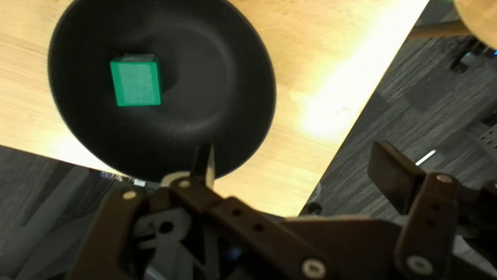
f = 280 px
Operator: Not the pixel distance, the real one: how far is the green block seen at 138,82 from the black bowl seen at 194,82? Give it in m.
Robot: That's roughly 0.054 m.
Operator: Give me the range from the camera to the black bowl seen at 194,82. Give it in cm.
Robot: 28.2 cm or so.
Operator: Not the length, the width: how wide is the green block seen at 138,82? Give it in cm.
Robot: About 3.9 cm.
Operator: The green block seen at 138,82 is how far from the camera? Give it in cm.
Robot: 25.0 cm, roughly.
